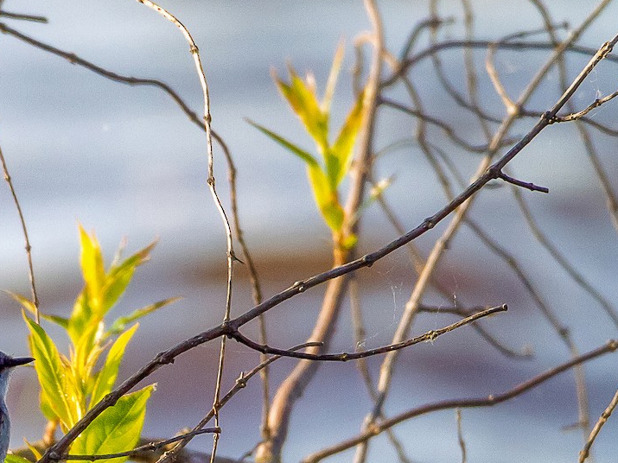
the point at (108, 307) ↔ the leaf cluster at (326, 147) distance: 14 centimeters
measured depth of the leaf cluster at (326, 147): 71 centimeters
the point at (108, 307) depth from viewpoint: 63 centimeters
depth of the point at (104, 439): 57 centimeters
